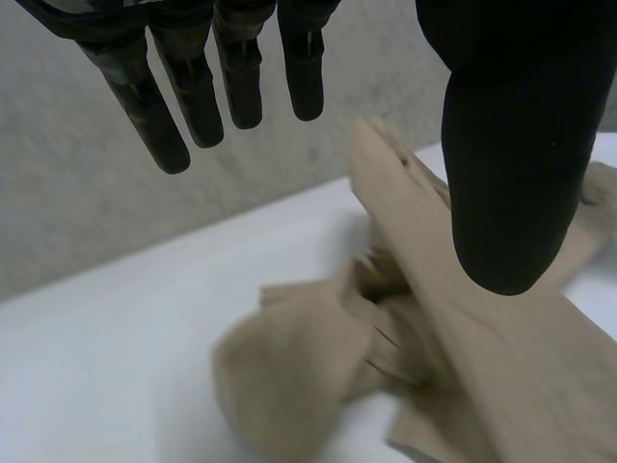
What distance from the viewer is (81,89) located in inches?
23.88

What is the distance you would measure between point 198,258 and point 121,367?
23.1cm

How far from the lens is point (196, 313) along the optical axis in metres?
0.534

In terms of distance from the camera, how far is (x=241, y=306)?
0.534m

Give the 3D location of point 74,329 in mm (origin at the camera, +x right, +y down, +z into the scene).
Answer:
(-323, 130, 517)

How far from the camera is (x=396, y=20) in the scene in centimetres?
82.9

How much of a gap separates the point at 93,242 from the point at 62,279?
0.081 meters

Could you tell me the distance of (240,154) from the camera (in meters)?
0.749

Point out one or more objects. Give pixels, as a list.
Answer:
- cloth (463, 348)

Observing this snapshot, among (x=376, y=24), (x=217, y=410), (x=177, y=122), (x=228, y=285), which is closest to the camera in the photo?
(x=217, y=410)

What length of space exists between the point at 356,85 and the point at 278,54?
19.0 cm

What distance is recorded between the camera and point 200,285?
0.581 meters

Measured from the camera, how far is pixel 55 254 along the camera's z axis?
64.6 cm

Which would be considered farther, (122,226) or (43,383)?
(122,226)

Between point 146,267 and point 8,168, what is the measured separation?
25.8 cm

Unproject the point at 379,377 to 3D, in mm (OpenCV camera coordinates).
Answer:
(72, 148, 391)

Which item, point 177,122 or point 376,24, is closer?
point 177,122

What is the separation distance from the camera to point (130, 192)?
0.676m
